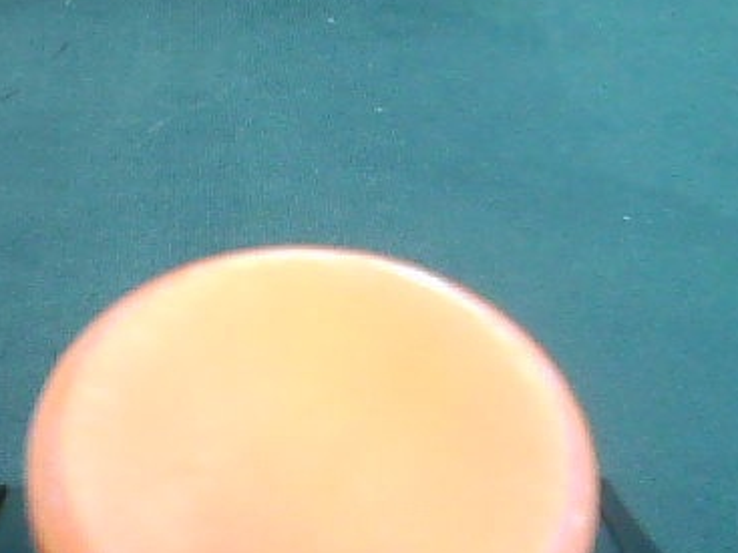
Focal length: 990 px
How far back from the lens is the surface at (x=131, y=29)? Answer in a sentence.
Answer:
Relative to the camera, the surface at (x=131, y=29) sits at a depth of 71.6 centimeters.
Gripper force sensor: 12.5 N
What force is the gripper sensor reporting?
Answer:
12.5 N
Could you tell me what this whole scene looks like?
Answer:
A rounded object with a pale orange-yellow face and a pinkish-orange rim fills much of the lower part of the view, cut off by the bottom edge. Behind it is a plain teal-green surface with a few tiny light specks. Small dark parts show at the lower left and lower right.
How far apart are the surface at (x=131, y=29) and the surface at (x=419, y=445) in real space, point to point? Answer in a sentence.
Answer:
The direct distance between the surface at (x=131, y=29) and the surface at (x=419, y=445) works out to 68.4 centimeters.
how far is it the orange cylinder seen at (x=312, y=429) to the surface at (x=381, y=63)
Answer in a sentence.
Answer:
The orange cylinder seen at (x=312, y=429) and the surface at (x=381, y=63) sit about 64.2 centimeters from each other.
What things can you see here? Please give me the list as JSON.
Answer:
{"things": ["rounded orange object", "teal-green surface", "dark parts at the lower edges"]}
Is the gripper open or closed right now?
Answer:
I can't tell for certain, because only small dark parts show at the lower edges and the jaws aren't clearly visible.
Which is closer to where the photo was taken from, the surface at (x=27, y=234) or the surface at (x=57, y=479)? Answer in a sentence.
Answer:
In the depth comparison of the surface at (x=27, y=234) and the surface at (x=57, y=479), the closer one is the surface at (x=57, y=479).
